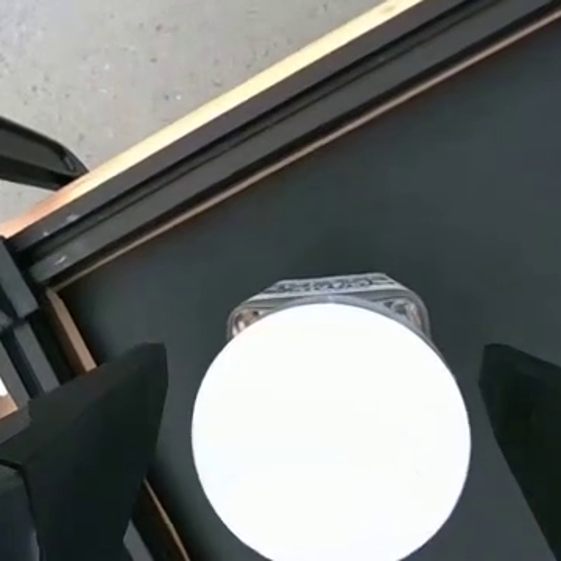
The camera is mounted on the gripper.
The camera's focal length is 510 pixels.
gap between jaw tips and the white lid at (332, 427) in cm? A rough figure will do.
=> about 3 cm
